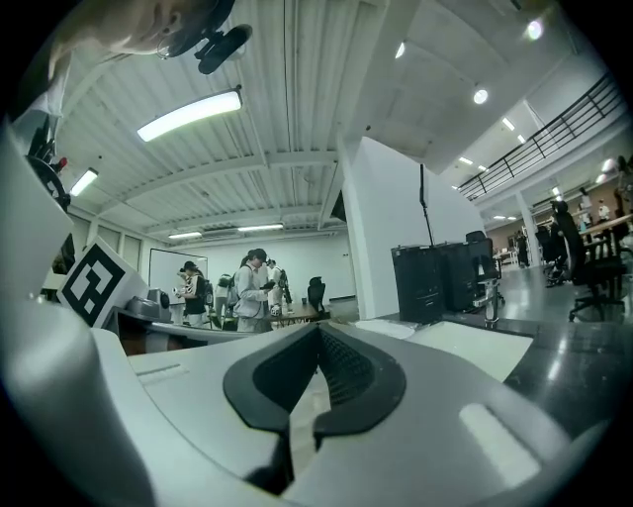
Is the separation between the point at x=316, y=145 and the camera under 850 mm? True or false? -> false
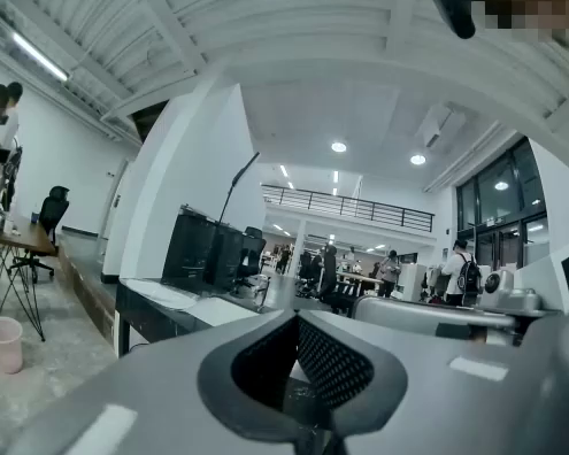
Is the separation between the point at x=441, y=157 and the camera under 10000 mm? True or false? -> true
